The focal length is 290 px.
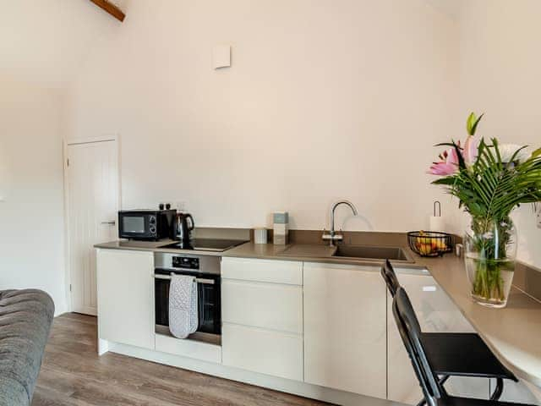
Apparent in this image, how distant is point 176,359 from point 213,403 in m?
0.56

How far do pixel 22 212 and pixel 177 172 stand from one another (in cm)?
163

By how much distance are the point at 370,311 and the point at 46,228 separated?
3392 millimetres

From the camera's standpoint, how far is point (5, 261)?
2.78 m

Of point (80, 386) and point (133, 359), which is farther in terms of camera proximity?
point (133, 359)

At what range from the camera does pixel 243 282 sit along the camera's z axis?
6.50 feet

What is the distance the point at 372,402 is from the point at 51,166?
3.76m

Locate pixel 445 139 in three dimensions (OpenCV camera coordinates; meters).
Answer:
(1.25, -0.46, 2.07)

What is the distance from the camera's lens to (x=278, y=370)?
190 centimetres

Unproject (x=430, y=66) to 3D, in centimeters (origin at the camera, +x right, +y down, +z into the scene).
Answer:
(116, -99, 209)

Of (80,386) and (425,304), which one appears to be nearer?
(425,304)

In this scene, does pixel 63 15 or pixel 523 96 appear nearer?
pixel 523 96

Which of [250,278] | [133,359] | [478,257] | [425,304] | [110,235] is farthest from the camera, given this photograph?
[110,235]

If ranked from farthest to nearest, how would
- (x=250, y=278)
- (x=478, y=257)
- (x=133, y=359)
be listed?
1. (x=133, y=359)
2. (x=250, y=278)
3. (x=478, y=257)

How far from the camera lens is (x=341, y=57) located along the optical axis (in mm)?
2291

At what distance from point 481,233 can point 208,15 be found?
2.79 metres

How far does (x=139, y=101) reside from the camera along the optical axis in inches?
117

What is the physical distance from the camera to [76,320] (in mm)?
3150

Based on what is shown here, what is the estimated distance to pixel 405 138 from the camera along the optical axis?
2164 millimetres

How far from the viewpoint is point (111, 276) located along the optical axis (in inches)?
93.6

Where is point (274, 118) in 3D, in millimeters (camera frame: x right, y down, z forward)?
(33, -724, 2488)

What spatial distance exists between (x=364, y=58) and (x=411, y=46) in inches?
12.9

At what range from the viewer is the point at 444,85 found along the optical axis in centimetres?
207
